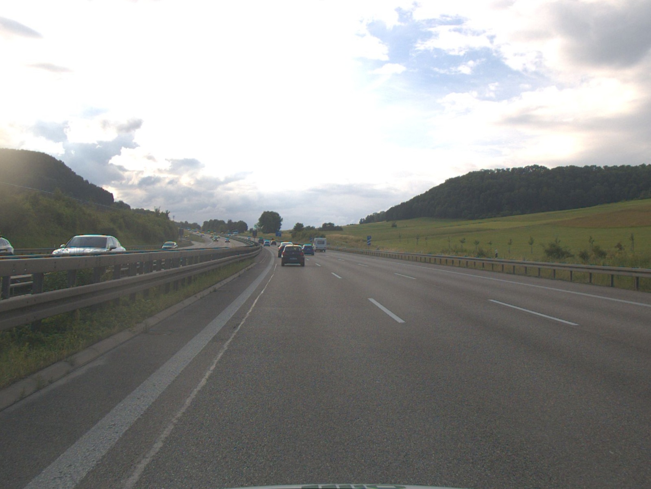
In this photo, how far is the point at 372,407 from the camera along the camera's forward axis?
624 cm

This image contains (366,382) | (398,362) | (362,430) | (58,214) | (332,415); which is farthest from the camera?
(58,214)

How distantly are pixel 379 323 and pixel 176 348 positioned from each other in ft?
15.4

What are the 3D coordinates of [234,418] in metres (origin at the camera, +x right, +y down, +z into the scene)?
(-0.79, 1.45, 5.73)

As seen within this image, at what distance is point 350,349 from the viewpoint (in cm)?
973

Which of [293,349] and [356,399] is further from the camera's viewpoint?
[293,349]

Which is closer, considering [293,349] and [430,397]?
[430,397]

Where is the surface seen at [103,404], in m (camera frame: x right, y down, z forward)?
(-2.09, 1.44, 6.20)

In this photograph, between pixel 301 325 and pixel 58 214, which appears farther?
pixel 58 214

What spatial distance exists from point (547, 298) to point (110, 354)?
14021 mm

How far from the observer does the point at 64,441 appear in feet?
16.3

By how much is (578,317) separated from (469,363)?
22.5 ft

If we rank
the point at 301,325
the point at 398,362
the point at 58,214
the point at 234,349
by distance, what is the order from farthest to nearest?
the point at 58,214
the point at 301,325
the point at 234,349
the point at 398,362

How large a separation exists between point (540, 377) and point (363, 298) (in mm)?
11596

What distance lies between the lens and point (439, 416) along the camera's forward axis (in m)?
5.96

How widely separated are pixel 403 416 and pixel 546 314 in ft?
32.7

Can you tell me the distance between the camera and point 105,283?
10639 mm

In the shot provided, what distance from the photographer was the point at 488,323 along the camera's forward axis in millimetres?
13178

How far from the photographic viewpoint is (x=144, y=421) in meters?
5.55

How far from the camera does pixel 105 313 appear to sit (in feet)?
38.3

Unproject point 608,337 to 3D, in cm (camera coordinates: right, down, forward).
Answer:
(483, 151, 1127)

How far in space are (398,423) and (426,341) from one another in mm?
4969

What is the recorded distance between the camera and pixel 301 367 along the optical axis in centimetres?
819
